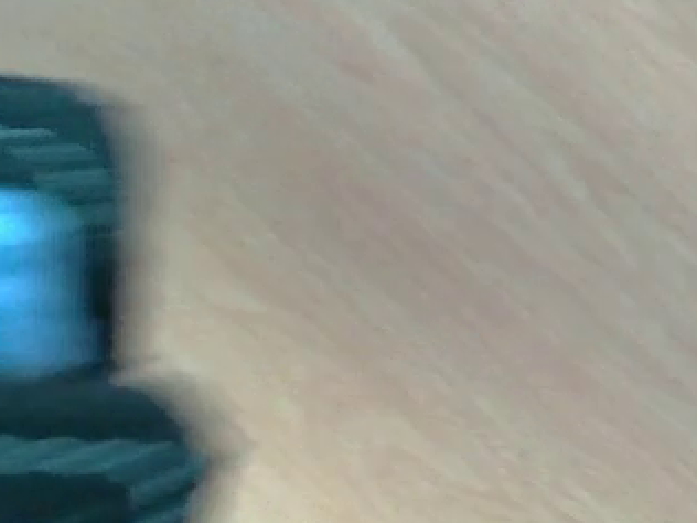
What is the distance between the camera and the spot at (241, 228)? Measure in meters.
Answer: Estimated at 0.406 meters.
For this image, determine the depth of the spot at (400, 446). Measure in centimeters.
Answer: Its depth is about 38.1 centimeters.
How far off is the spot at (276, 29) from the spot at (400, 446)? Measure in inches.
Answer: About 8.5 inches, straight-line.
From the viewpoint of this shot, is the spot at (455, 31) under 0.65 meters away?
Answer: yep
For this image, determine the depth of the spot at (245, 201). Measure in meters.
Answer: Close to 0.411 meters.
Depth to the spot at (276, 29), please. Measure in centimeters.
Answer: Maybe 44.7 centimeters.
